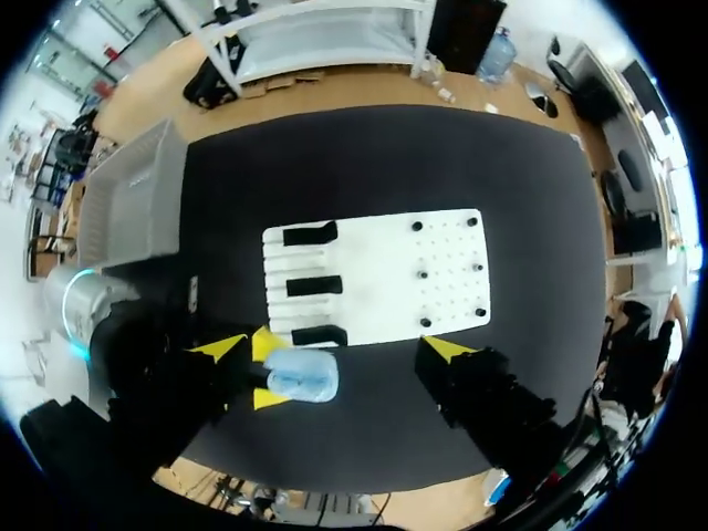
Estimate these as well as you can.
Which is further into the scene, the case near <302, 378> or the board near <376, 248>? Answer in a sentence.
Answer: Looking at the case near <302, 378> and the board near <376, 248>, the one further back is the board.
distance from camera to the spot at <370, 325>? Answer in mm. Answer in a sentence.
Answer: In camera coordinates, the spot at <370, 325> has a depth of 280 mm.
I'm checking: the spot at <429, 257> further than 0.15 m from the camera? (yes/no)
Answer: yes
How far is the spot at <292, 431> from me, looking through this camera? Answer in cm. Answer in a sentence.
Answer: The camera is separated from the spot at <292, 431> by 28.0 cm.
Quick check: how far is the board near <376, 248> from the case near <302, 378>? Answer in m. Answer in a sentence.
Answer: distance from the board near <376, 248> to the case near <302, 378> is roughly 0.188 m
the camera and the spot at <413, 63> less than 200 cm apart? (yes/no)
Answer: yes
